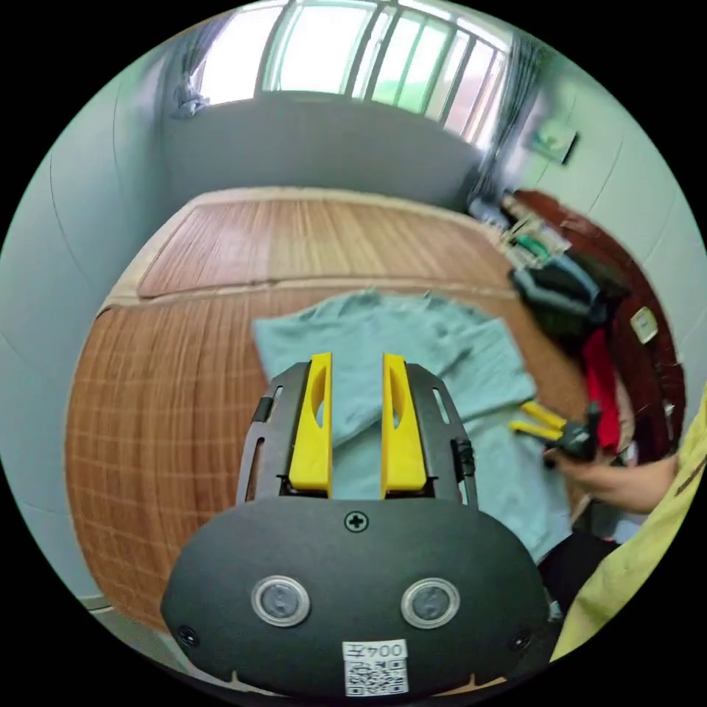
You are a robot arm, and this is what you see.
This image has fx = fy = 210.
(1) What distance separates point (360,266) from the camera?
Solution: It's about 52.3 cm away.
(2) dist point (347,257) to point (461,203)?
Solution: Somewhere around 169.8 cm.
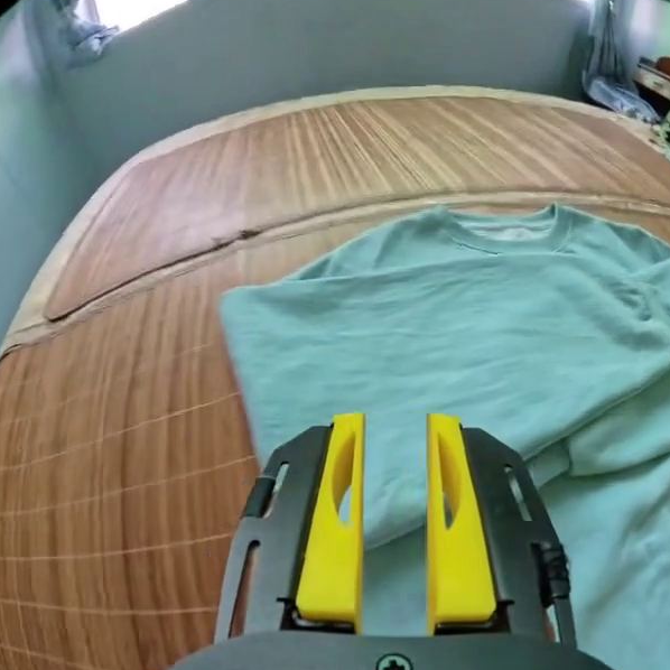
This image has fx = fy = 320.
(3) What distance separates point (643,437) from the camera?
Solution: It's about 15.7 cm away.
(4) dist point (247,243) to point (506,258)?
Solution: Somewhere around 29.6 cm.
